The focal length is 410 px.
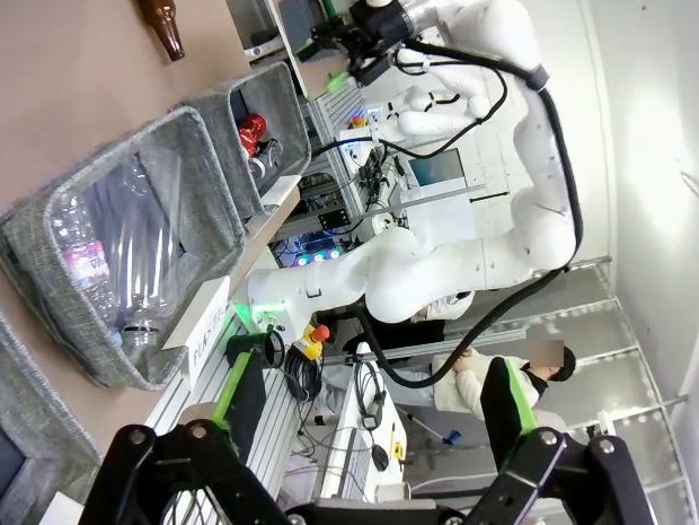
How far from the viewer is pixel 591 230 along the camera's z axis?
11.449ft

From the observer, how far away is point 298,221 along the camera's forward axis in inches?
83.54

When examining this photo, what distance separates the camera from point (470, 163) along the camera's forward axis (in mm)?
3093

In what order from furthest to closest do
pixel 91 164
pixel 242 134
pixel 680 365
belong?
pixel 680 365 > pixel 242 134 > pixel 91 164

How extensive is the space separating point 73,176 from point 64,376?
21.1cm

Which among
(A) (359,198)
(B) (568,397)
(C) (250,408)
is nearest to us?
(C) (250,408)

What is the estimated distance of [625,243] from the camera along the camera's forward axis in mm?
3239

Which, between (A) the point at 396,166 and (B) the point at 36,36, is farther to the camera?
(A) the point at 396,166

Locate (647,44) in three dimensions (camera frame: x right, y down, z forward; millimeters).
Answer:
(2136, -1561, 2055)

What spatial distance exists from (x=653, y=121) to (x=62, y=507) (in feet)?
11.48

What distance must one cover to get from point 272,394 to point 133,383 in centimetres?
64.5

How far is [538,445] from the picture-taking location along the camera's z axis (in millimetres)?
89

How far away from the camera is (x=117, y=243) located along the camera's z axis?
1.470ft

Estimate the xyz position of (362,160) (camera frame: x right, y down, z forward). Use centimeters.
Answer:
(6.4, -50.1, 197.7)

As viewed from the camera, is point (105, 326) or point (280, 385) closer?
point (105, 326)

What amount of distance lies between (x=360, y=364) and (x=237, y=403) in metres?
1.14

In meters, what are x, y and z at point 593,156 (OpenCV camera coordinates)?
(2.191, -0.954, 3.136)

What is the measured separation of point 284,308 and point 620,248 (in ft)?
12.09

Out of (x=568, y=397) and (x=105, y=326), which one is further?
(x=568, y=397)

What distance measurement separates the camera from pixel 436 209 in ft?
6.10

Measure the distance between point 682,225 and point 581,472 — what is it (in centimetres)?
322.4

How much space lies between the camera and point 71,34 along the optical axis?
1.259ft

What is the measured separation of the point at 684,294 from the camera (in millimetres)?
2333
